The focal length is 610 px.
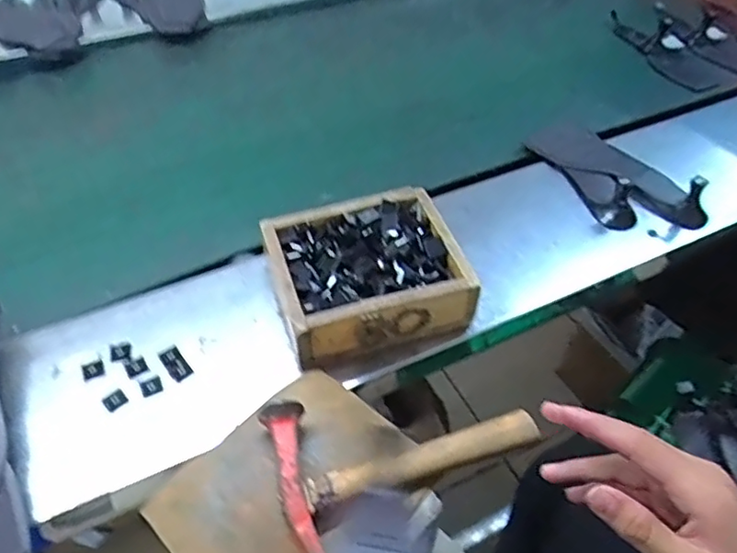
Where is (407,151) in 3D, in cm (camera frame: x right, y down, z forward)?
(6.0, -19.4, 94.8)

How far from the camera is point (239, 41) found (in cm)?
104.9

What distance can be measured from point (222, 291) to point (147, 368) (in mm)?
109

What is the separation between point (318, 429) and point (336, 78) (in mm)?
679

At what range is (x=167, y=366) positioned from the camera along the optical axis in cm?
57.1

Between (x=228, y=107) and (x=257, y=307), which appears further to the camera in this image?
(x=228, y=107)

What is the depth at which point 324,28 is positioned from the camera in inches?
41.60

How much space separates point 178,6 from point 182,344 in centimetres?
76.0

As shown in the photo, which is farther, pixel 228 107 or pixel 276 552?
pixel 228 107

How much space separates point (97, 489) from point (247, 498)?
0.455 feet

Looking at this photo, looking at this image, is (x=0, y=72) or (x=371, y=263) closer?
(x=371, y=263)

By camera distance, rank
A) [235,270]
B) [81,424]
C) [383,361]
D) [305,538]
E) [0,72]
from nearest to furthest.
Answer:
1. [305,538]
2. [81,424]
3. [383,361]
4. [235,270]
5. [0,72]

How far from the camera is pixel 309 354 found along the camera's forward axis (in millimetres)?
552

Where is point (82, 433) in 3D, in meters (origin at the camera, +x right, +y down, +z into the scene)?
(-0.249, 0.136, 0.533)

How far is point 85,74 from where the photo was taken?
980 mm

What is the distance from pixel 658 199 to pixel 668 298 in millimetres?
204

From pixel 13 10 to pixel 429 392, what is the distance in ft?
3.243

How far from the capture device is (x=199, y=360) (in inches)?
22.90

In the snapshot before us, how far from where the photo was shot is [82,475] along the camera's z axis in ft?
1.673

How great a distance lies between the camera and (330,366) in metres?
0.582

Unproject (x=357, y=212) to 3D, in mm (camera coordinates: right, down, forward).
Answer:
(-11, -66, 637)

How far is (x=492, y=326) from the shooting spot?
62.9 cm

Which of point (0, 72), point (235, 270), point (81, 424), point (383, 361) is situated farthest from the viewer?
point (0, 72)
